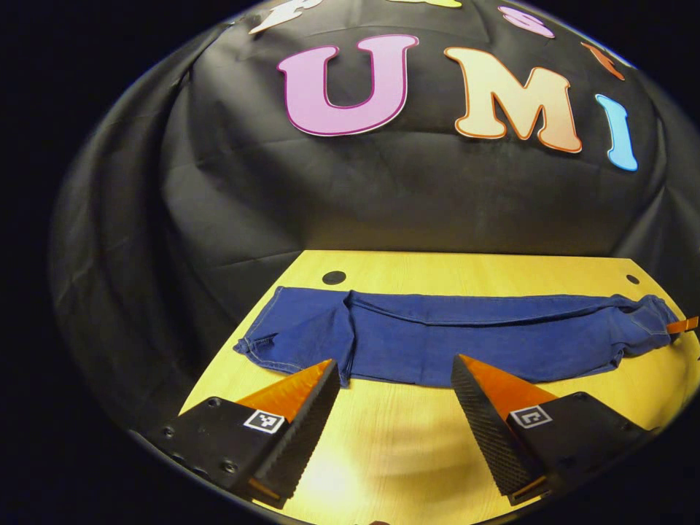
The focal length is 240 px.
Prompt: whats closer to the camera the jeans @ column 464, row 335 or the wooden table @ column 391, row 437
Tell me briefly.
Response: The wooden table is nearer the lens.

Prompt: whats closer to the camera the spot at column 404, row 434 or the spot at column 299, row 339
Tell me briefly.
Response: The spot at column 404, row 434 is nearer the lens.

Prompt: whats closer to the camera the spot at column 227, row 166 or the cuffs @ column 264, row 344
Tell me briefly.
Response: The cuffs @ column 264, row 344 is nearer the lens.

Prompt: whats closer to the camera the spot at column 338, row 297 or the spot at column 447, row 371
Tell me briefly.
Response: The spot at column 447, row 371 is nearer the lens.

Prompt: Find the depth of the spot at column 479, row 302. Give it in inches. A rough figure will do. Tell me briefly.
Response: That's 14 inches.

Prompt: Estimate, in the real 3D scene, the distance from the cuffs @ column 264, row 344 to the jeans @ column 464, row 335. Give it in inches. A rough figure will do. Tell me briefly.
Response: Around 12 inches, point to point.

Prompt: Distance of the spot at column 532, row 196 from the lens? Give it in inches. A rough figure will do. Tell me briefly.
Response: Close to 16 inches.

